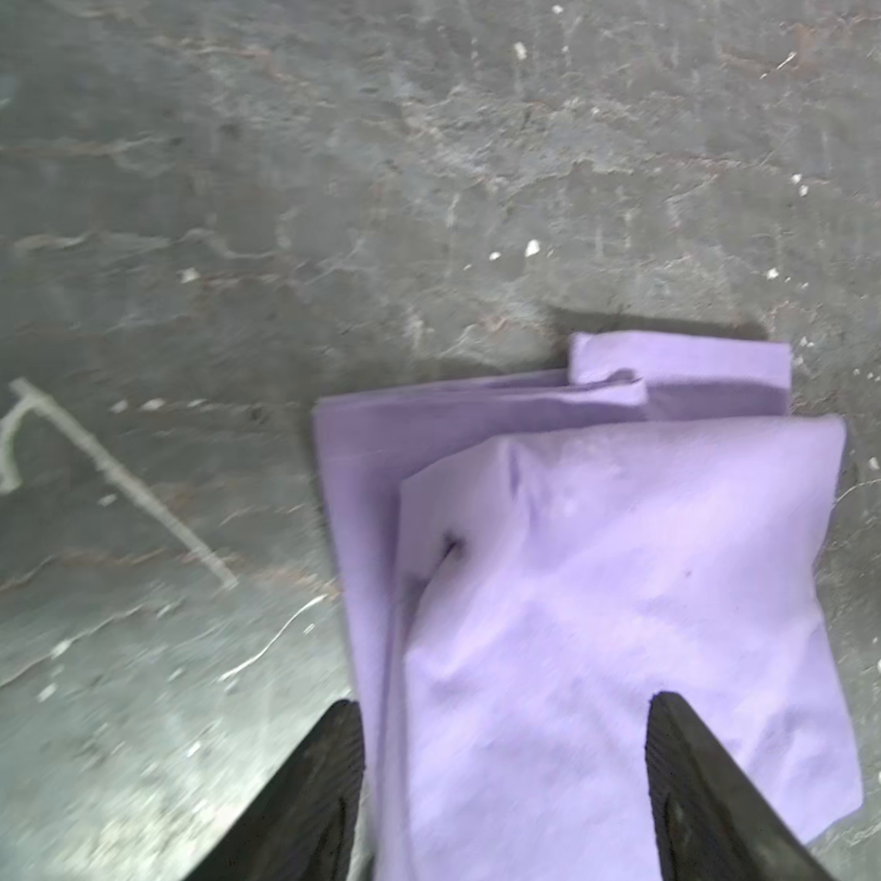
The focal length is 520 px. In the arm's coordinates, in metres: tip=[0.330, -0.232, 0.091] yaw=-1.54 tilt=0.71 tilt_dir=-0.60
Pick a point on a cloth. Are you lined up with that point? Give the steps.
Cloth: pixel (618, 517)
Spot straight below the gripper: (405, 649)
Error right in the image ≈ 0.066 m
Error up in the image ≈ 0.035 m
Image right, in the arm's axes = (cos(yaw), sin(yaw)) = (cos(-1.54), sin(-1.54)) = (0.031, -1.000)
Image up, in the arm's axes = (-sin(yaw), cos(yaw)) = (1.000, 0.031)
Move = error right × image right + error up × image up = 0.066 × (0.031, -1.000) + 0.035 × (1.000, 0.031) = (0.037, -0.065) m
New position = tip + move = (0.330, -0.232) + (0.037, -0.065) = (0.367, -0.297) m
Length of the move = √(0.037² + (-0.065)²) = 0.075 m
Lined up (within 0.02 m)? 0.075 ≥ 0.02, so no
